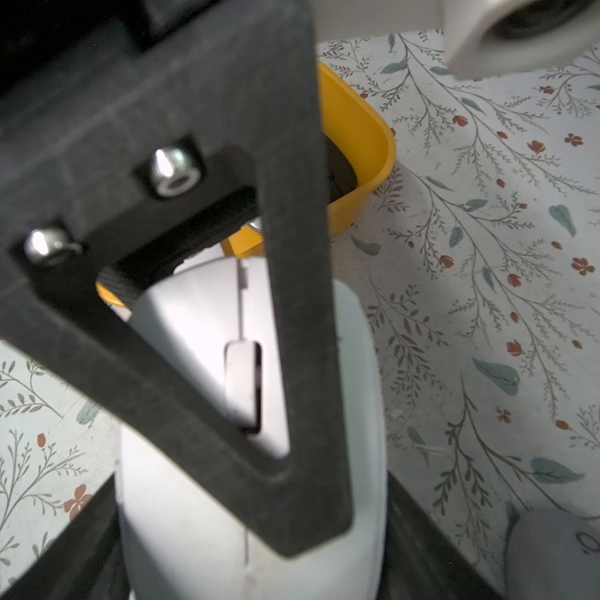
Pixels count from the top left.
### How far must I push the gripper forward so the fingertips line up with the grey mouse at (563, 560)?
4.1 centimetres

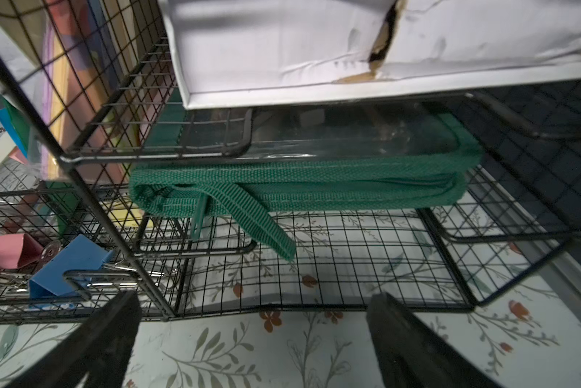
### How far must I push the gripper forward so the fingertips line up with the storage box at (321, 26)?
3.5 centimetres

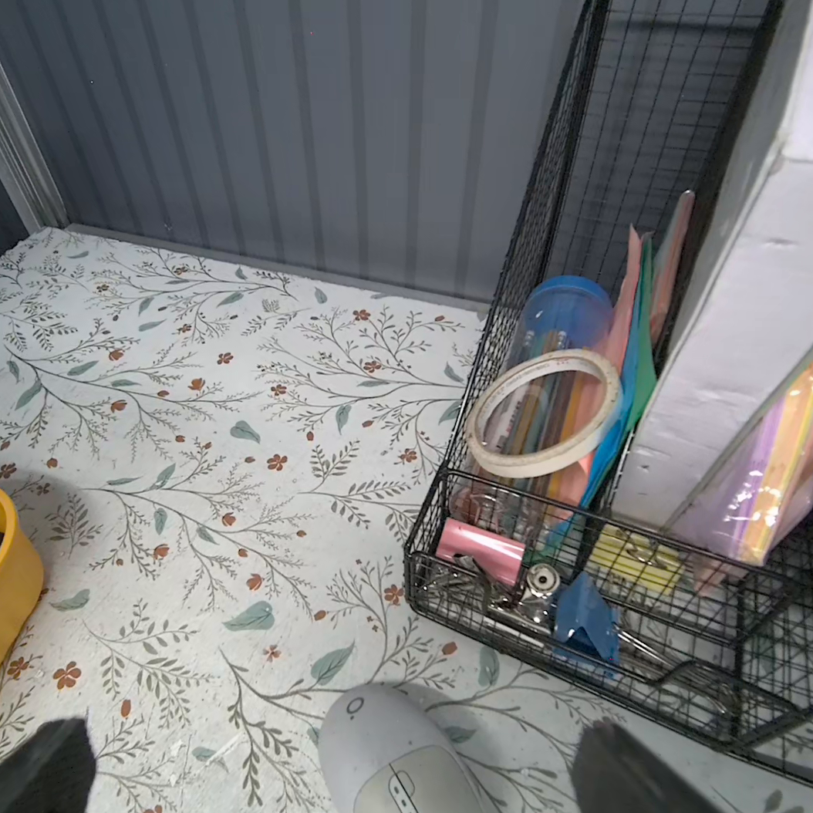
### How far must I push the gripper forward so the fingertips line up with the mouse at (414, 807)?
8.6 centimetres

